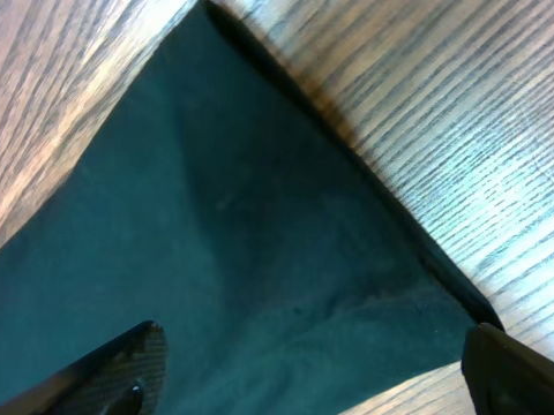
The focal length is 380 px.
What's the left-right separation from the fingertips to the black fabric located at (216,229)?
Left 4.2 centimetres.
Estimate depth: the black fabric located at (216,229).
Approx. 15.9 centimetres.
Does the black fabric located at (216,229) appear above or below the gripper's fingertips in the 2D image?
Above.
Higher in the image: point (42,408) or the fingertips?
The fingertips.
